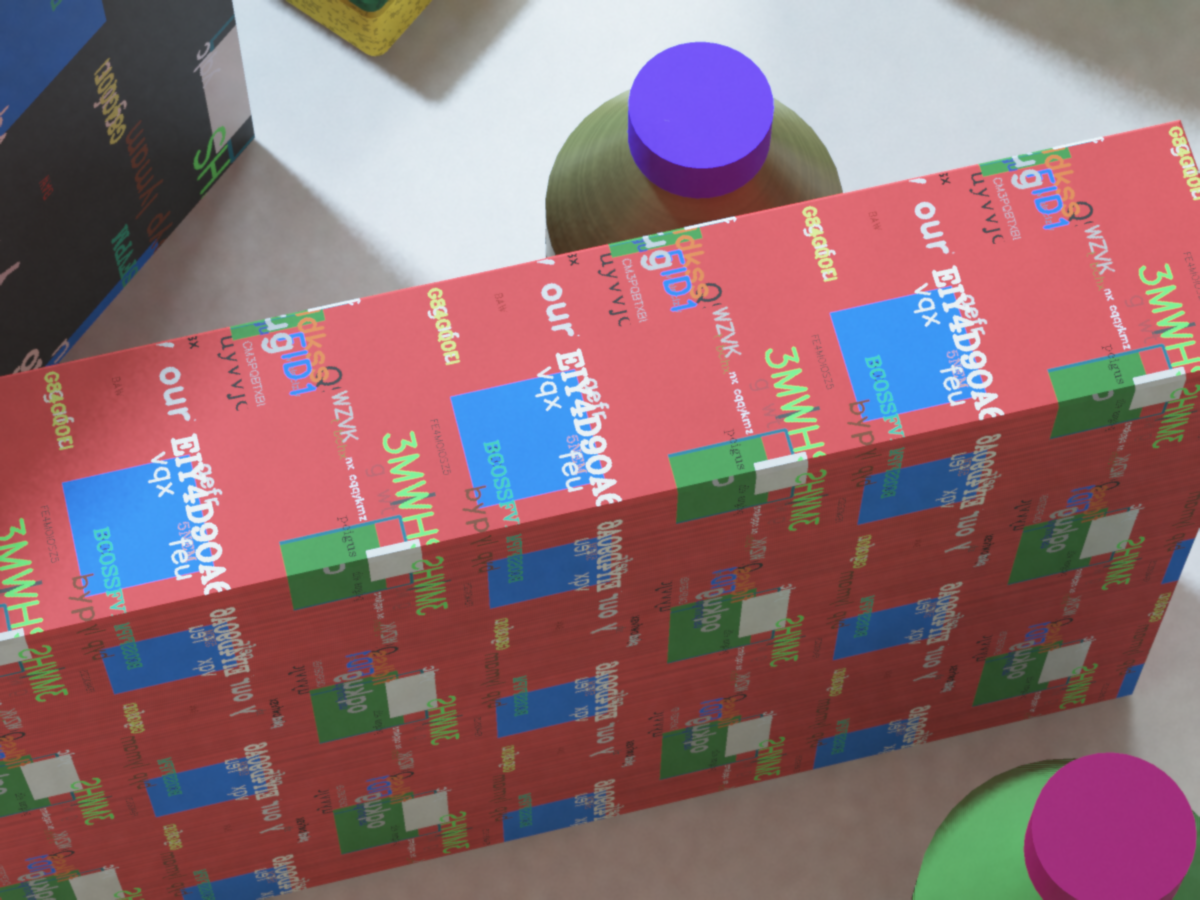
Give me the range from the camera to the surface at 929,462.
It's about 26.6 in away.
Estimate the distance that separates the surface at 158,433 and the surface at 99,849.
They're about 5.2 in apart.
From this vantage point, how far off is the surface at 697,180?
It's about 28.9 in away.
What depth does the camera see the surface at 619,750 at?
It's roughly 30.8 in from the lens.
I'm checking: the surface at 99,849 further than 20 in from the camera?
yes
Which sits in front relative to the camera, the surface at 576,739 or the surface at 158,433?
The surface at 158,433 sits closer.
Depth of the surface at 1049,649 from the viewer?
The depth is 31.2 in.
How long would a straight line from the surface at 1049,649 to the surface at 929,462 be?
About 5.1 in, straight-line.
